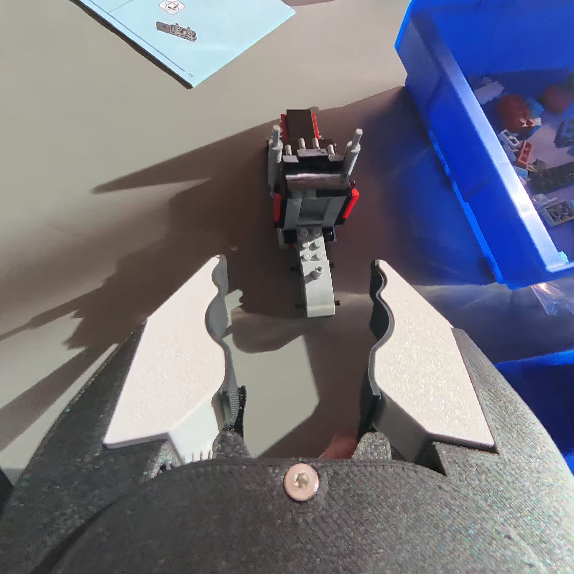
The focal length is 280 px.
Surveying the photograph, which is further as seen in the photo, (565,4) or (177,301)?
(565,4)

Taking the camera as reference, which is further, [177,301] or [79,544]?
[177,301]

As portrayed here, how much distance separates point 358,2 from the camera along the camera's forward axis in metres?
0.264

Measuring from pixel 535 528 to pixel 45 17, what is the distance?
15.17 inches

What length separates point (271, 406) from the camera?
0.162 metres

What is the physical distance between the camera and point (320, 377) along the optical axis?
0.552ft

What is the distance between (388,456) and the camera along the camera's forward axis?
57 millimetres

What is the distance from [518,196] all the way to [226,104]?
20.8cm

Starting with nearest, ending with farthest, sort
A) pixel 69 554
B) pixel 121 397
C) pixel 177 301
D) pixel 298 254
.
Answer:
pixel 69 554
pixel 121 397
pixel 177 301
pixel 298 254

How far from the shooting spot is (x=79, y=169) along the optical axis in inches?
7.75

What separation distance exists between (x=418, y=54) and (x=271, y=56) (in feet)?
0.384

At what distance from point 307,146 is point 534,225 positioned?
0.430 ft

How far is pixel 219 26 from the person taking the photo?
24.1 centimetres

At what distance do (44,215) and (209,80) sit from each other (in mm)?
152

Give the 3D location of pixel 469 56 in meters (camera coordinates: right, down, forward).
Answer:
(0.152, -0.191, 0.227)

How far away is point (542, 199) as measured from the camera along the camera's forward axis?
0.207 meters

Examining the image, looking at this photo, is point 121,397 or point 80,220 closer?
point 121,397

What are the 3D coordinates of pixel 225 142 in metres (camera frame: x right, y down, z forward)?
(-0.044, -0.105, 0.211)

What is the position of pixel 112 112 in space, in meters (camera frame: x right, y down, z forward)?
(-0.124, -0.125, 0.211)

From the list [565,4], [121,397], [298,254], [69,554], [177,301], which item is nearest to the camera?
[69,554]

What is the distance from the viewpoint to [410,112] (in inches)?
9.10

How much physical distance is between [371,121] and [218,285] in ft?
0.635

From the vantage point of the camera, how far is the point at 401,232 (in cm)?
19.9
